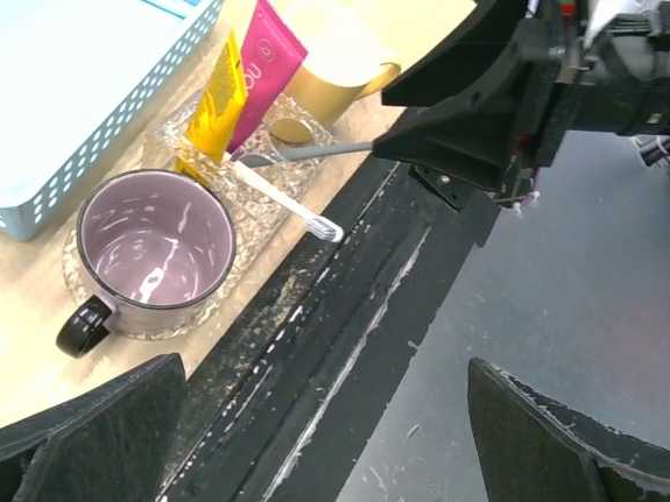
The yellow tube at (213, 119) lies to the gripper's left.
The left-right offset of the pink tube at (272, 51) with respect to the end effector is 1.6 in left.
The tray at (1, 87) lies to the gripper's left.
The approach depth from the fingertips to the yellow tube at (213, 119) is about 7.8 in.
Measured along the approach axis, the fingertips are short of the tray at (1, 87) by 10.5 in.
